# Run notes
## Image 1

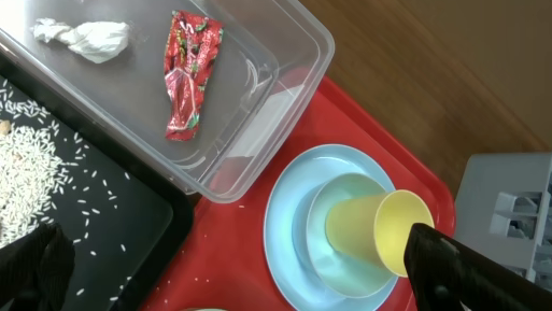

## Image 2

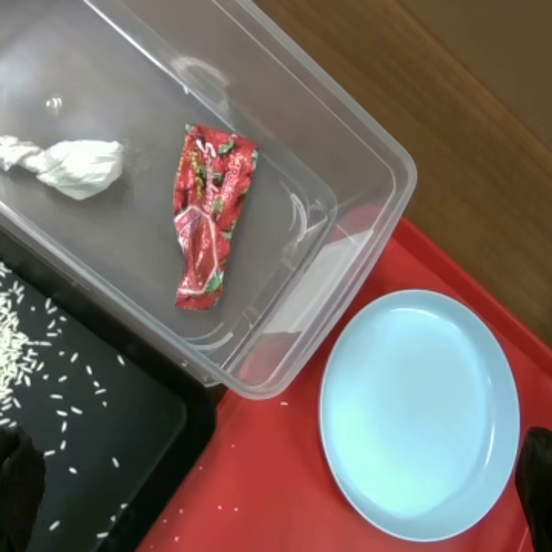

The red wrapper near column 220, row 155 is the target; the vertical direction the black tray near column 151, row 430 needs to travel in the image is up.
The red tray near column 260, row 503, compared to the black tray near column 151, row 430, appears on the right side in the image.
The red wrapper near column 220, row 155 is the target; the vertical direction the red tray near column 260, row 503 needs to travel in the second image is up.
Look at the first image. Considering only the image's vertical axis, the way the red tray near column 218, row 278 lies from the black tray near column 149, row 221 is down.
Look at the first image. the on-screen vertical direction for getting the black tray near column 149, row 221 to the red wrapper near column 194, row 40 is up
